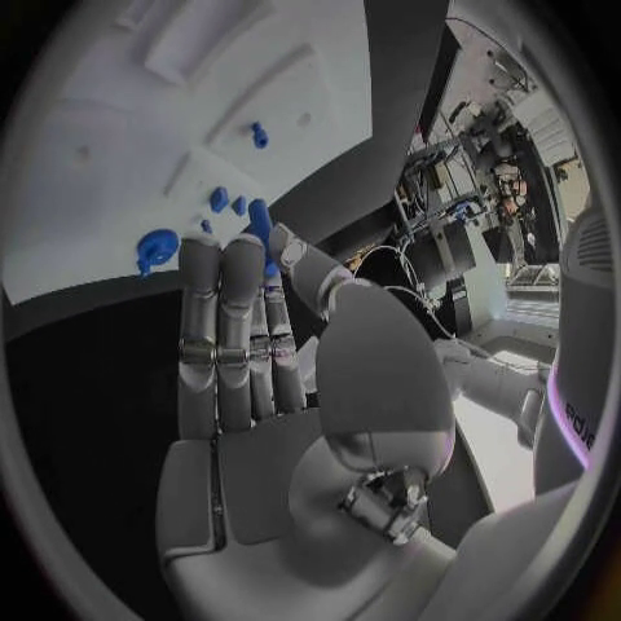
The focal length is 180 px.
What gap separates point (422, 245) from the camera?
1052 millimetres

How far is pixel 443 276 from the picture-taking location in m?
0.984

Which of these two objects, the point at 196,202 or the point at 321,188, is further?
the point at 321,188

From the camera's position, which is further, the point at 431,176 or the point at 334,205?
the point at 431,176

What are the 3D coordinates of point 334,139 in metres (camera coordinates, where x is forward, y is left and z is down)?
(0.186, -0.038, -0.180)

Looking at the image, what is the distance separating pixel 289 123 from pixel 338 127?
2.75 inches

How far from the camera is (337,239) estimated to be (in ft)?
4.266

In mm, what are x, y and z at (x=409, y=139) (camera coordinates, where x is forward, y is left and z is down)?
(227, -190, -251)

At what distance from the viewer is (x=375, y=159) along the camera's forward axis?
270 mm

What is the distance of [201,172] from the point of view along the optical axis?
14.0 cm

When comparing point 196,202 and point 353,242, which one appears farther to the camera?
point 353,242

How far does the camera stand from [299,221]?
1.363ft

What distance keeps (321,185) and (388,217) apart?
1.134m

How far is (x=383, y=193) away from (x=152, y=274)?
0.606 m

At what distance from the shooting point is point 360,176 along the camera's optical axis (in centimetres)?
31.5

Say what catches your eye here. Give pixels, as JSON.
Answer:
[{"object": "blue peg", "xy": [260, 220]}]

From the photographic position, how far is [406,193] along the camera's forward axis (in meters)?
1.037

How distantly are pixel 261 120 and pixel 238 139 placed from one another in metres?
0.026
